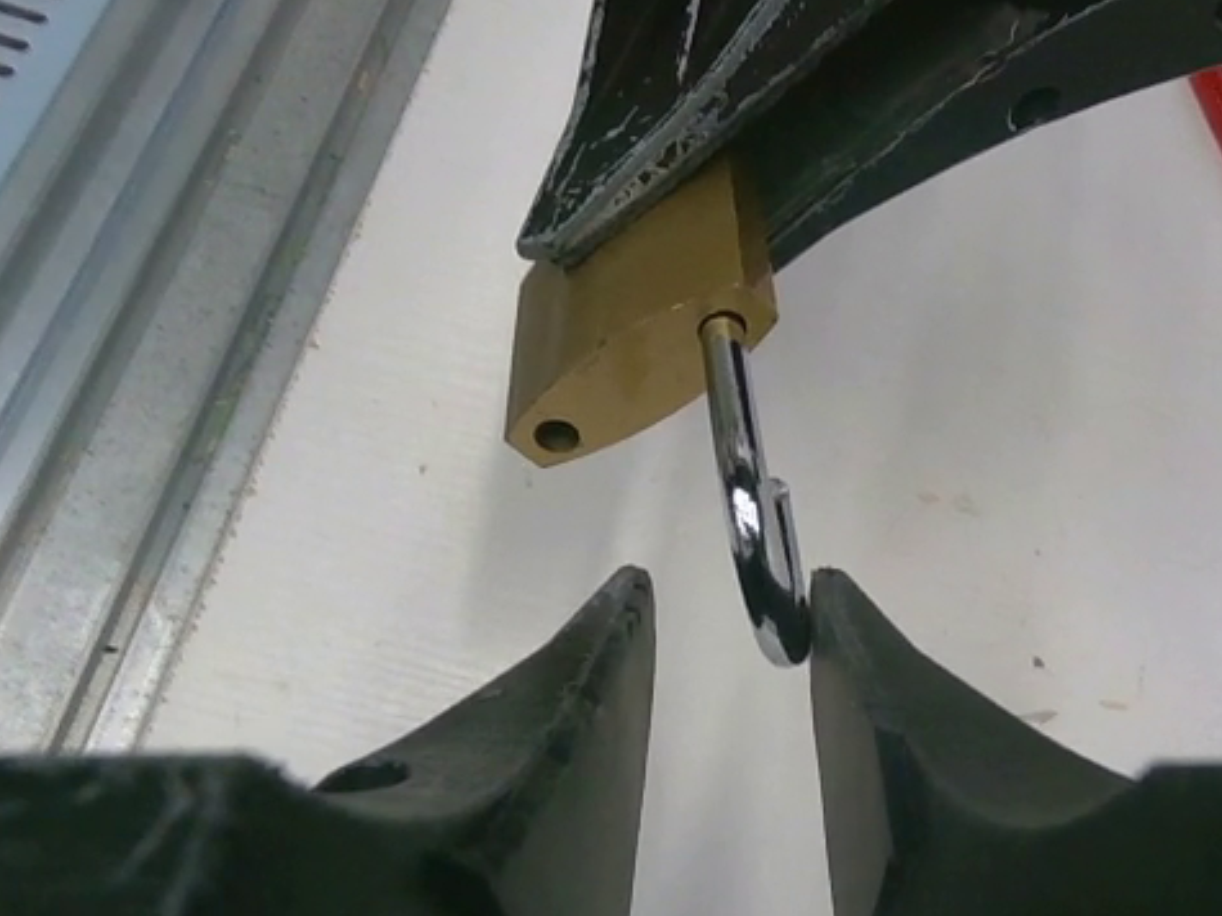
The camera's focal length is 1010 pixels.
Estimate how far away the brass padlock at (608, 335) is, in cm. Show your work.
Physical size ≈ 4.5 cm
Opposite edges: (511, 393), (764, 245)
Apparent size = √((764 − 511)² + (393 − 245)²) = 293 px
Depth = focal length × physical size ÷ apparent size = 1010 × 4.5 ÷ 293 = 15.5 cm
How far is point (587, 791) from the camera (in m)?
0.084
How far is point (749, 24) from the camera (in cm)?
14.4
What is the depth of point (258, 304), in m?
0.281
